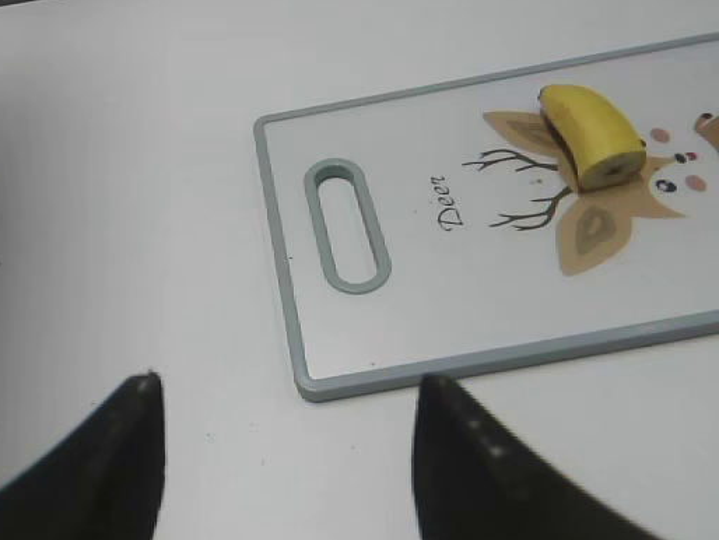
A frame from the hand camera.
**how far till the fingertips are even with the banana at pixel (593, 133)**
approx. 297 mm

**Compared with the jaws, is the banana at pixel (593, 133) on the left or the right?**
right

